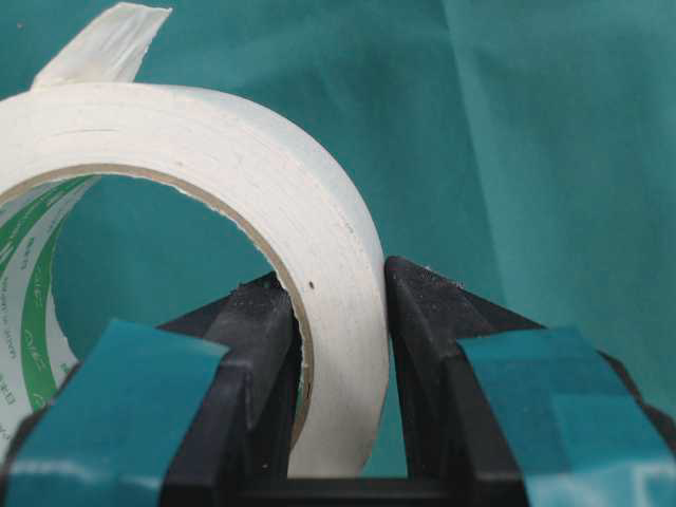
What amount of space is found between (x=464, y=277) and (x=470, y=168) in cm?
5.4

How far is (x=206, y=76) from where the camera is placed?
34.4 centimetres

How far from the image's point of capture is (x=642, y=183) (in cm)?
32.6

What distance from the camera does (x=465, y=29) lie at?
32.8 centimetres

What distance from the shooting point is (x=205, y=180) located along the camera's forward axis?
0.394ft

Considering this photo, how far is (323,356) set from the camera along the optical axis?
129mm

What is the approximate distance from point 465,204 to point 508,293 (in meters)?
0.05

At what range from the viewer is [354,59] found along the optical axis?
0.34 metres

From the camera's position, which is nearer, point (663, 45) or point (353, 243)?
point (353, 243)

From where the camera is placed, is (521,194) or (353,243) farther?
(521,194)

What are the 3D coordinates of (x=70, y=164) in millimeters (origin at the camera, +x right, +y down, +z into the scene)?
(-46, -15, 120)

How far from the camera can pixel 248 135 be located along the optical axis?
11.9 cm

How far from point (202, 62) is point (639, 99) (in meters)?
0.22

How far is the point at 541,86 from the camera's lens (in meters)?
0.33

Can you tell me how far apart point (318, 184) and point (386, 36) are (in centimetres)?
23.3

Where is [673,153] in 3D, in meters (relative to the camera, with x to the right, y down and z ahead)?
(0.168, -0.046, 0.324)

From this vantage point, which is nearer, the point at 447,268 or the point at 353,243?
the point at 353,243

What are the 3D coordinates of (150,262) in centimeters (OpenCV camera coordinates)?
(-9.1, 0.7, 35.0)

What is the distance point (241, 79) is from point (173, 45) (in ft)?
0.13

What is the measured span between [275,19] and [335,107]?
0.174 ft

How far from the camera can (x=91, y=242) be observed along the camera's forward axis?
1.149 ft
